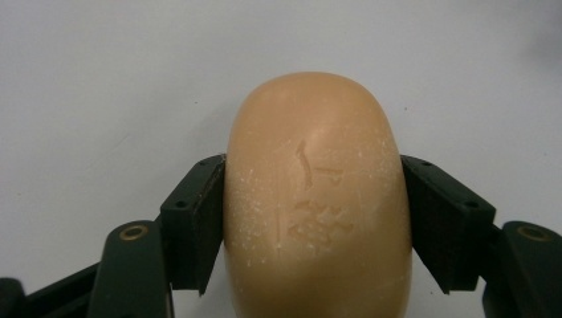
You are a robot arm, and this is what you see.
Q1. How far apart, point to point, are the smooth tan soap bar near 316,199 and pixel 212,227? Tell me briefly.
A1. Just about 30 mm.

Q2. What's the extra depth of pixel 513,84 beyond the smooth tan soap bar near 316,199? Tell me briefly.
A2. Estimated 76 mm.

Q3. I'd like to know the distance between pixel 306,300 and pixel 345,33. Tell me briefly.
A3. Roughly 142 mm in a straight line.

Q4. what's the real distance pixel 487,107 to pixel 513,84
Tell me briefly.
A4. Close to 23 mm.

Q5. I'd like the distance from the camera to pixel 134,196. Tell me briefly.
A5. About 130 mm.

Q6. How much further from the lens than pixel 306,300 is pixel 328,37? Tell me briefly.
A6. It's 90 mm deeper.

